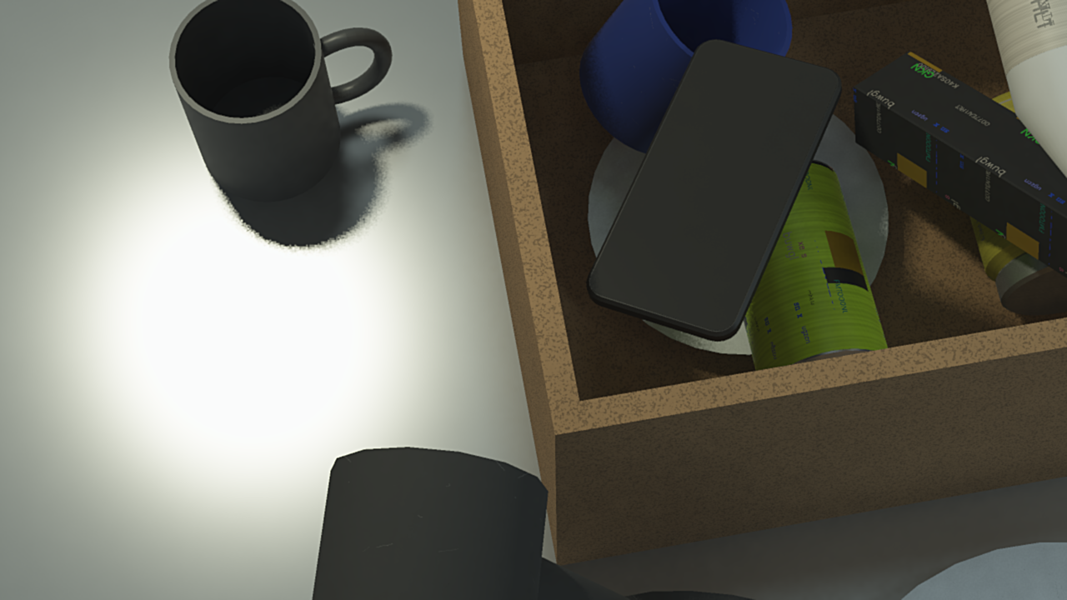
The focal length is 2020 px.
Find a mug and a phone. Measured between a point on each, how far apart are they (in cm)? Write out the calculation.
Mug: at (258, 79), depth ≈ 113.7 cm
Phone: at (714, 190), depth ≈ 92.2 cm
Offset across the image ≈ 24.9 cm
Depth offset = 113.7 - 92.2 = 21.5 cm
Straight-line distance = √(offset across the image² + depth offset²) = √(24.9² + 21.5²) = 32.9 cm
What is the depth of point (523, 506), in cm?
73.5
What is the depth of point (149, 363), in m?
1.079
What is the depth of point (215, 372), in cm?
107.7
